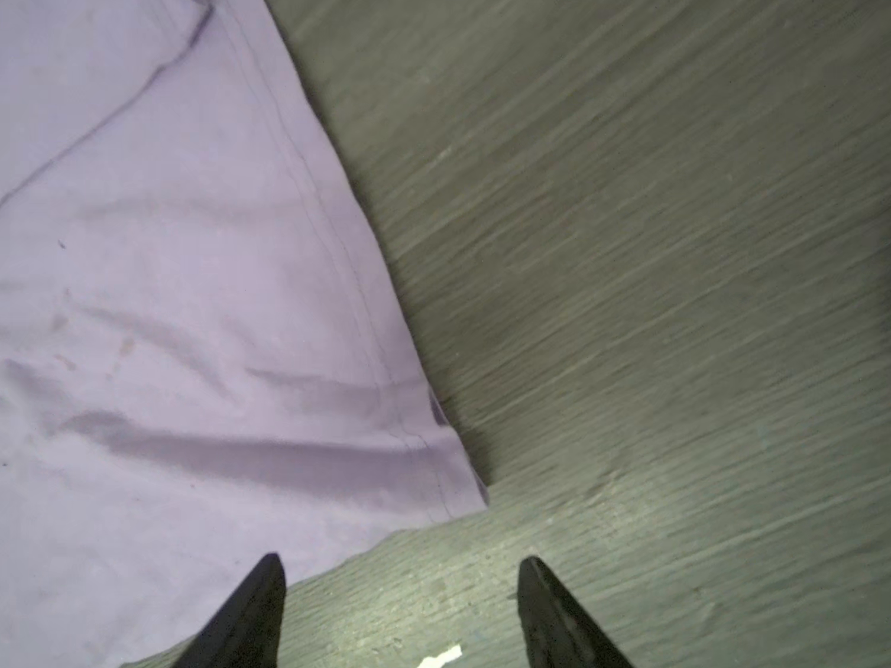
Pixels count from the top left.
[request] Identify whether the lavender cloth near [148, 402] is left or right of the gripper in the image.
[reply] Pretty sure it's left.
[request] Looking at this photo, what's the depth of the lavender cloth near [148, 402] in metres?
[reply] Depth: 0.178 metres.
